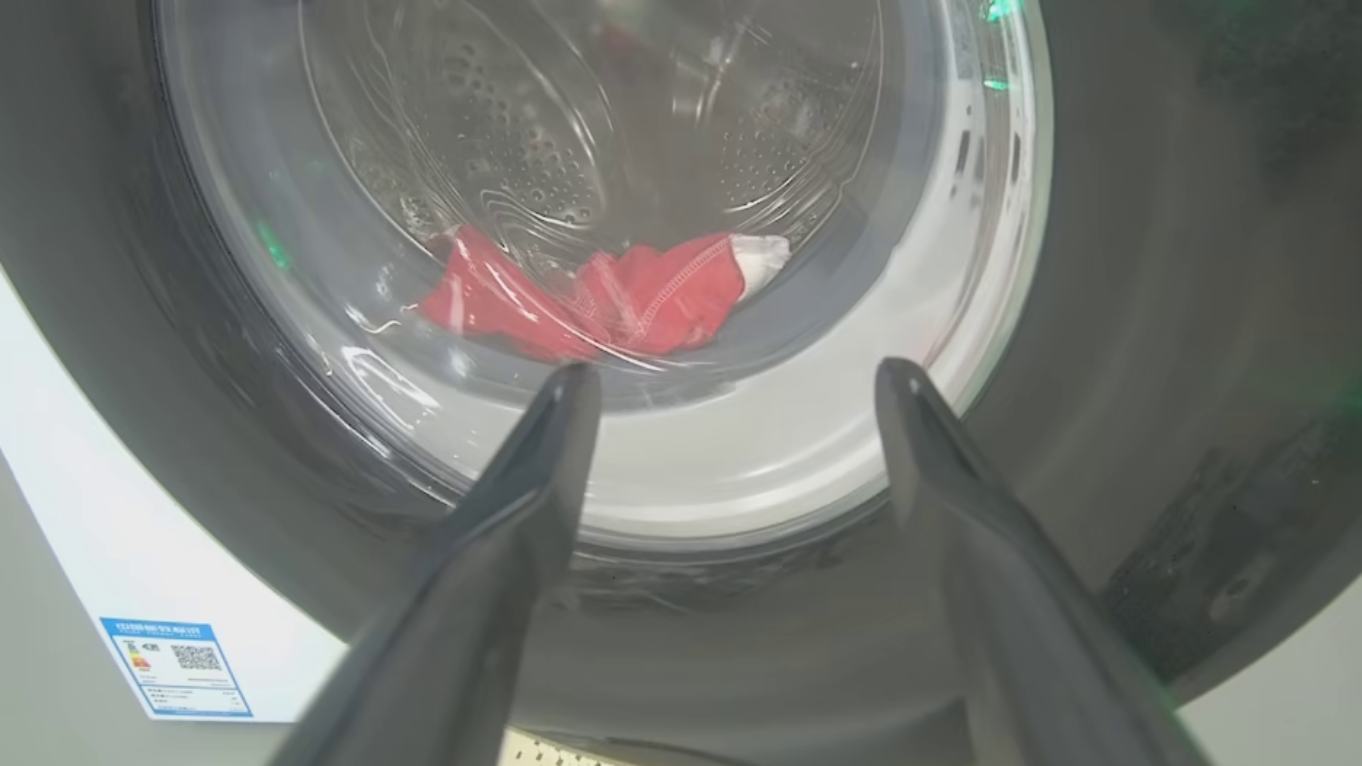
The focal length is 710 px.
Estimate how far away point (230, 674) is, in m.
0.456
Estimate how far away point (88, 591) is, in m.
0.405
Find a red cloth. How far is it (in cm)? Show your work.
Pixel: (648, 302)
Endpoints: (433, 291), (739, 299)
Size in the image = √((739 - 433)² + (299 - 291)²) = 306 px
True size ≈ 16.6 cm
Distance = focal length × true size / size in the image = 710 × 16.6 / 306 = 38.5 cm
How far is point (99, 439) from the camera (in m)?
0.346
